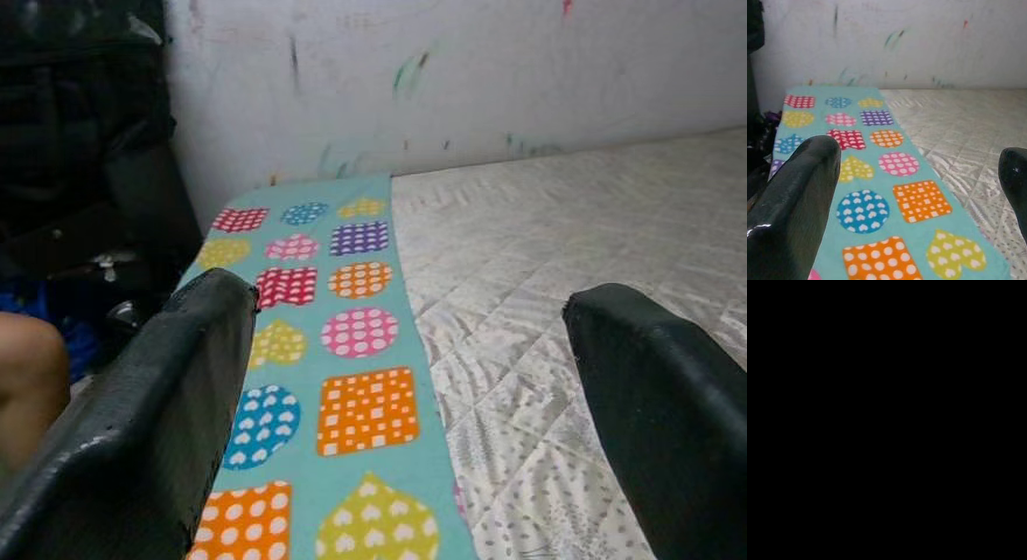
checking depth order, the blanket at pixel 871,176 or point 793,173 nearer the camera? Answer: Looking at the blanket at pixel 871,176 and point 793,173, what sits nearer the lens is point 793,173.
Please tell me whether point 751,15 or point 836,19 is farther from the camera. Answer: Seen from the camera, of point 751,15 and point 836,19 the further one is point 836,19.
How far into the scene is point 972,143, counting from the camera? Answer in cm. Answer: The z-distance from the camera to point 972,143 is 98.2 centimeters.
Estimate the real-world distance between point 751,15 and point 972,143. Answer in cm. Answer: Point 751,15 and point 972,143 sit about 91.2 centimeters from each other.
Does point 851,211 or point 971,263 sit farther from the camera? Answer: Comparing point 851,211 with point 971,263, the object at greater depth is point 851,211.
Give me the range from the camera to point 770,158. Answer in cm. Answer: The estimated depth of point 770,158 from the camera is 96.6 centimeters.
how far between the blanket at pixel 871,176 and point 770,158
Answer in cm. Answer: The Euclidean distance from the blanket at pixel 871,176 to point 770,158 measures 43.1 centimeters.
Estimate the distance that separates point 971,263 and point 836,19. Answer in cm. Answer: The estimated distance from point 836,19 to point 971,263 is 119.8 centimeters.
